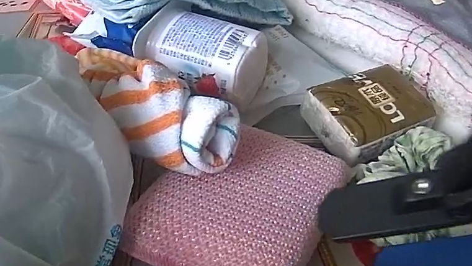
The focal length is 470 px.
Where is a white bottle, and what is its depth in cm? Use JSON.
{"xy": [205, 55], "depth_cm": 25.0}
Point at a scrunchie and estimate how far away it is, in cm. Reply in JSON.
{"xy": [416, 151], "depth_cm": 23.0}
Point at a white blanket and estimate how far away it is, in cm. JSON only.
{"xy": [373, 23], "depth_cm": 31.9}
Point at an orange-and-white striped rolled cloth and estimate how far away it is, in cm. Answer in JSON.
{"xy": [168, 117], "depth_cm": 20.0}
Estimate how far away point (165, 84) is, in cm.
20.6
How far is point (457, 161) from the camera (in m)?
0.121
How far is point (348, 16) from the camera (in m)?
0.329
